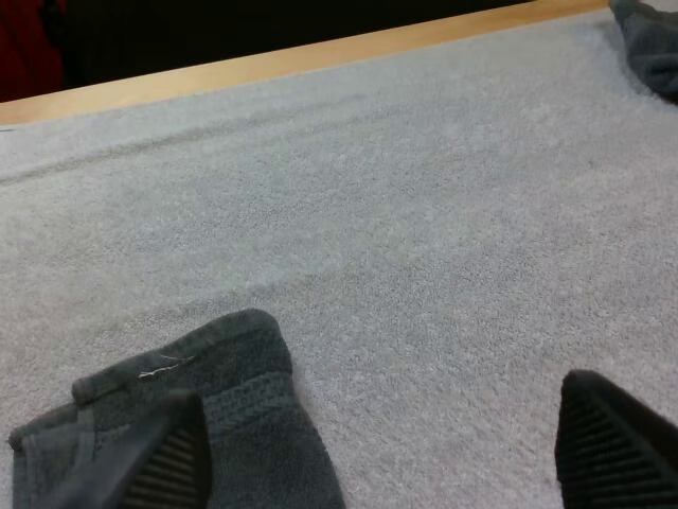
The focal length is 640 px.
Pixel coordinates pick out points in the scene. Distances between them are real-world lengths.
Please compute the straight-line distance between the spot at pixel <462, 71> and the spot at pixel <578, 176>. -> 12.3 centimeters
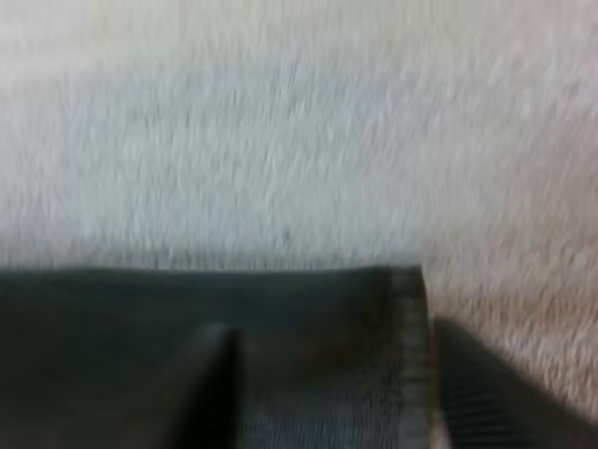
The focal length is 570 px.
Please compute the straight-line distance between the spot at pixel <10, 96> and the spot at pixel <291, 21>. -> 19.1 centimeters
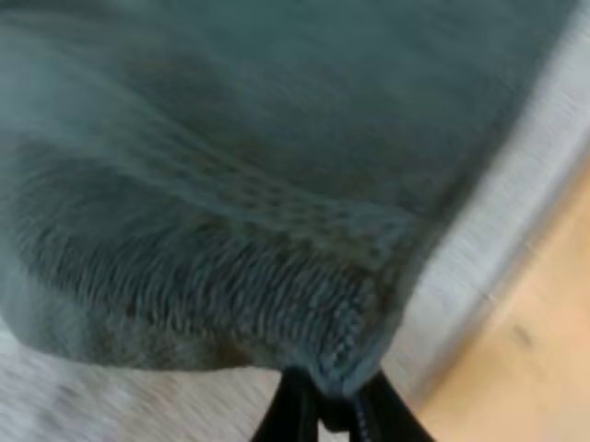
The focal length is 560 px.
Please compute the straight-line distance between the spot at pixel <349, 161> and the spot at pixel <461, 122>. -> 3.1 centimeters
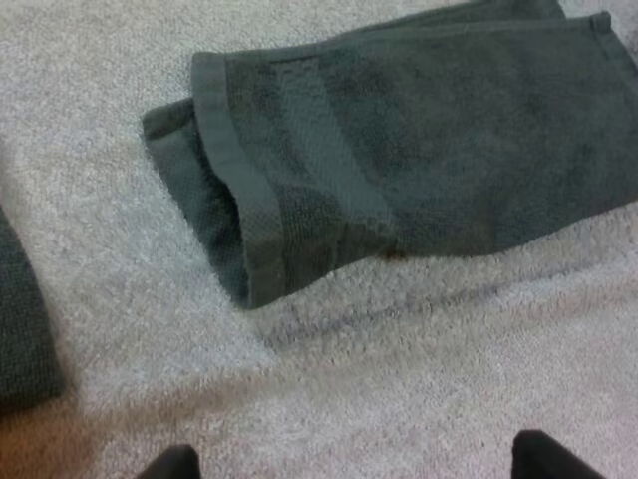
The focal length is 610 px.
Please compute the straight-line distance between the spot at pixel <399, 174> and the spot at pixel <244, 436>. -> 16.8 centimeters
